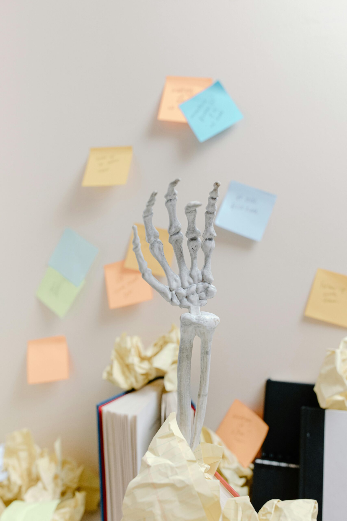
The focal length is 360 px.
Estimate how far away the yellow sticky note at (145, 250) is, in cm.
77.6
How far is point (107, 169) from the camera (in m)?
0.793
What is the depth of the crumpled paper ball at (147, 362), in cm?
70.6
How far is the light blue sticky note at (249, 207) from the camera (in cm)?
74.1
